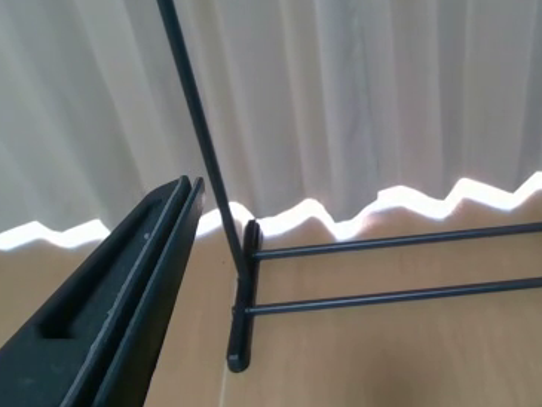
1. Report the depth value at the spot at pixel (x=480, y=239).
1057mm, roughly.
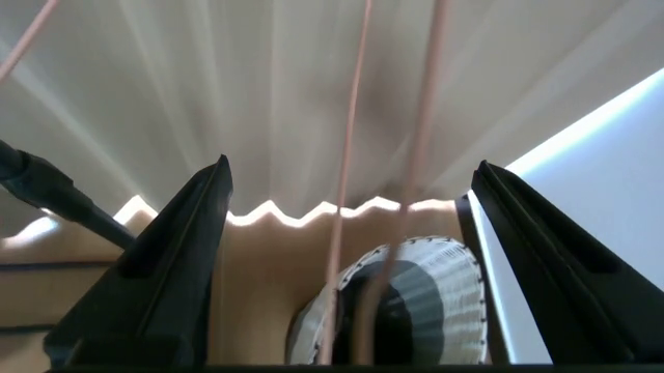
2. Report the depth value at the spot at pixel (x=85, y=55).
419mm, roughly.
